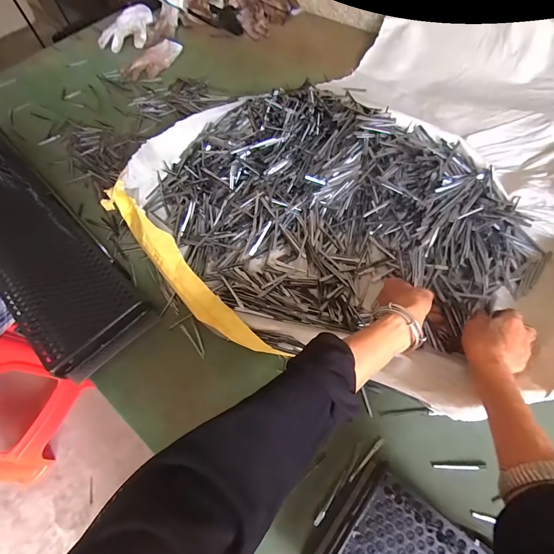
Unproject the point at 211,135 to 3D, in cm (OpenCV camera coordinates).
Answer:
(-13.2, -28.2, 63.2)

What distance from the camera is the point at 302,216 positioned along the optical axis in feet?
1.88

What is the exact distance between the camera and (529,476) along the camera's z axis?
26.2 centimetres

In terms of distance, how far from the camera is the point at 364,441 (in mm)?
412

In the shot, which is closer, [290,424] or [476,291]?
[290,424]

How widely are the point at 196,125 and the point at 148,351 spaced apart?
45.7 centimetres

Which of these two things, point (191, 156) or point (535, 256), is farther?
point (191, 156)

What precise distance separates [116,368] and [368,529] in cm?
39.5

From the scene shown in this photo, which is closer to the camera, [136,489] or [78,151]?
[136,489]

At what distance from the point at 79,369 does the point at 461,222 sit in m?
0.64

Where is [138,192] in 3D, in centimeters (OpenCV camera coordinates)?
(-26.0, -15.9, 59.4)

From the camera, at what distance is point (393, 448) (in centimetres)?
41.0

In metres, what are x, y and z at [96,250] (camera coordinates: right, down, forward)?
(-0.284, -0.041, 0.498)

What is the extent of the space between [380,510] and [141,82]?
1.00 metres

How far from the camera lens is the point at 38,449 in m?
0.89

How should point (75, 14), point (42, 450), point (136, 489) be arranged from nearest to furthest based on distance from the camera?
point (136, 489)
point (42, 450)
point (75, 14)

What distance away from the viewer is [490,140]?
2.050 ft

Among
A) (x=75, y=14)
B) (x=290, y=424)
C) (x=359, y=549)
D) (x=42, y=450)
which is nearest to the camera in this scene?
(x=290, y=424)

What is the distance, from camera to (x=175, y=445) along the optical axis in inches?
8.97

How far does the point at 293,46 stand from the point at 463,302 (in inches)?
32.34

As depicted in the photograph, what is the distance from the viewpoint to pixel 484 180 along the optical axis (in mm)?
544

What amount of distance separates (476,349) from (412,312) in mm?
87

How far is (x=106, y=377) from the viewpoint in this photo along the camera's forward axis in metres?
0.48
